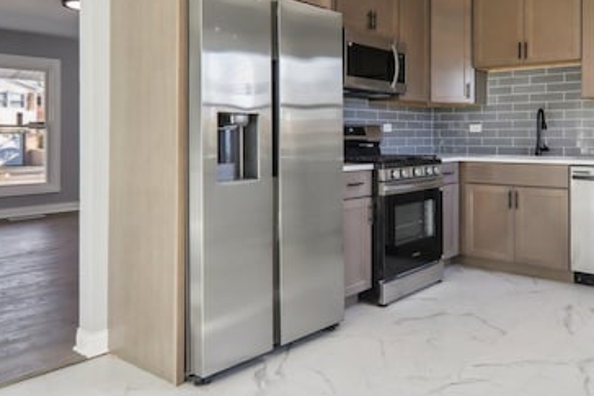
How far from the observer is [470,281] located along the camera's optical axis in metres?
3.94

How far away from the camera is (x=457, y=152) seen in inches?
193

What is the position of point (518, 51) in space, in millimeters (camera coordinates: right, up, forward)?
(1721, 1142, 4090)

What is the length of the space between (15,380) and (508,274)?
307cm

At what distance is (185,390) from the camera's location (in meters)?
2.51

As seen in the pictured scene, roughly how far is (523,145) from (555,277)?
1.22 metres

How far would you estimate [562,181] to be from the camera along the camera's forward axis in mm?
3657

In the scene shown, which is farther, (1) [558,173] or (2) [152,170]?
(1) [558,173]

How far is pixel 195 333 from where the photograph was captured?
253cm

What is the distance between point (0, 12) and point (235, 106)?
510 cm

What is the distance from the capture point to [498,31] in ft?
13.7

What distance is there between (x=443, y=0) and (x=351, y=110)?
49.1 inches

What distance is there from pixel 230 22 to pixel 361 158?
4.69 ft

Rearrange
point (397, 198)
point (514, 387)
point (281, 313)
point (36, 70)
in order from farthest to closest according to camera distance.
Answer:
point (36, 70) > point (397, 198) > point (281, 313) > point (514, 387)

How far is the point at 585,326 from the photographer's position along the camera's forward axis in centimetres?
292

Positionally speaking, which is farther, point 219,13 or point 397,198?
point 397,198

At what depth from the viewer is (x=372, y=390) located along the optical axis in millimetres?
2369

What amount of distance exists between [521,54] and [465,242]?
1.53 m

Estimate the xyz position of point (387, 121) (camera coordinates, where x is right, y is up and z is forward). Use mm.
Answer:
(742, 627, 4489)

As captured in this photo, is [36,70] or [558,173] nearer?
[558,173]

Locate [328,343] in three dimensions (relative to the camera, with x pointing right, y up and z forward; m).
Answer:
(0.17, -0.73, 2.94)

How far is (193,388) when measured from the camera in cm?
252

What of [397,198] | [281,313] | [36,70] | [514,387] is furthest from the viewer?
[36,70]
